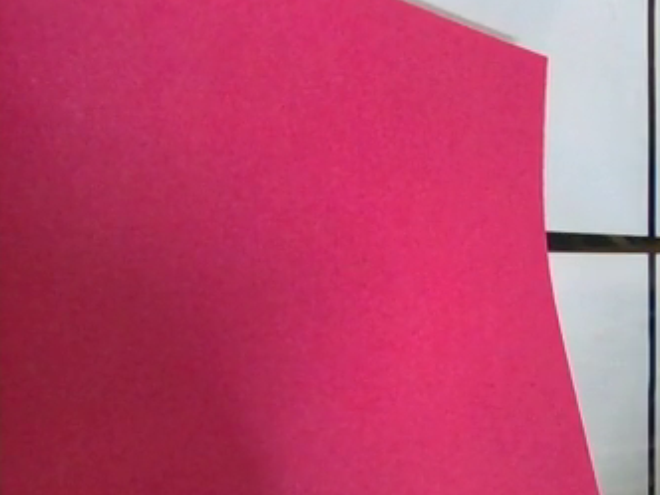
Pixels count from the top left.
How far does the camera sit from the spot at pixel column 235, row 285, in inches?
The depth is 3.8 inches.

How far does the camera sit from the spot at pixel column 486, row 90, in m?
The depth is 0.136 meters.

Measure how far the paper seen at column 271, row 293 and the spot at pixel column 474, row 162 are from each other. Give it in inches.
Roughly 1.9 inches.

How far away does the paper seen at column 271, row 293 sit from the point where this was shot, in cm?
Depth: 10.0 centimeters.

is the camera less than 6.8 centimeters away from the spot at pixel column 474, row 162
No

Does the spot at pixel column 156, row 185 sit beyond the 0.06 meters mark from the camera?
Yes

